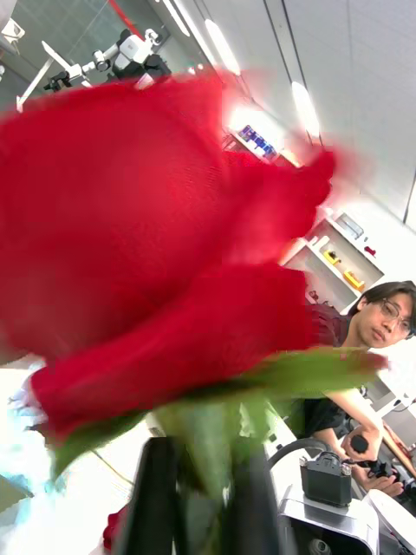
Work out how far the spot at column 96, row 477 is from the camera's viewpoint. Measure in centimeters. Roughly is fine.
~46 cm
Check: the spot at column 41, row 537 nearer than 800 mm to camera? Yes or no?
Yes
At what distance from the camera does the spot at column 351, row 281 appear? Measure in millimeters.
~4162 mm
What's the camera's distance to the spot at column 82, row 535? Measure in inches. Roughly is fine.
~15 in
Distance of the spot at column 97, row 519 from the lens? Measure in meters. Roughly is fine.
~0.42 m
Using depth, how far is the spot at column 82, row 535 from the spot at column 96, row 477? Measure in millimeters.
~73 mm
